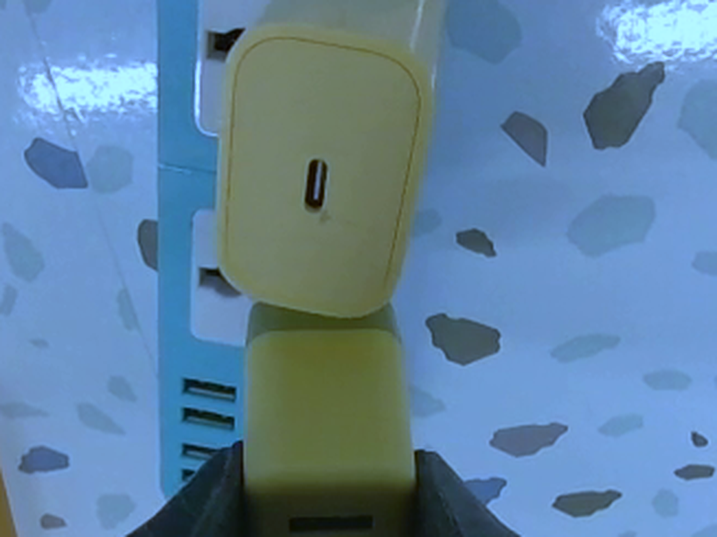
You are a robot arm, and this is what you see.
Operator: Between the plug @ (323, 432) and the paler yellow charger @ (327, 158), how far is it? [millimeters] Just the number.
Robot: 41
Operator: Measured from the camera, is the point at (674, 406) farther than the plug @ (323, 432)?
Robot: Yes.
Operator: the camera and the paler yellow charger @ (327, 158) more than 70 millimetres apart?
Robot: Yes.
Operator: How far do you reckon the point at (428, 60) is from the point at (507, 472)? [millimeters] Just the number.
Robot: 162
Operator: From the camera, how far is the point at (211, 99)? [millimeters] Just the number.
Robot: 159
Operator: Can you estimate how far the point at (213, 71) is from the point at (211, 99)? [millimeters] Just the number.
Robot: 5
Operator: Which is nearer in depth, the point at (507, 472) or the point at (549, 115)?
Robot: point at (549, 115)
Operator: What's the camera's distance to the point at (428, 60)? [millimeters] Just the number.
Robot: 110
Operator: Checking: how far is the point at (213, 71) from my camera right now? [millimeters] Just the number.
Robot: 157
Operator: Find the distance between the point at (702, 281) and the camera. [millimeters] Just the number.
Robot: 204
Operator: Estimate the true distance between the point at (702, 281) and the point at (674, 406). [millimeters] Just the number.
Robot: 39
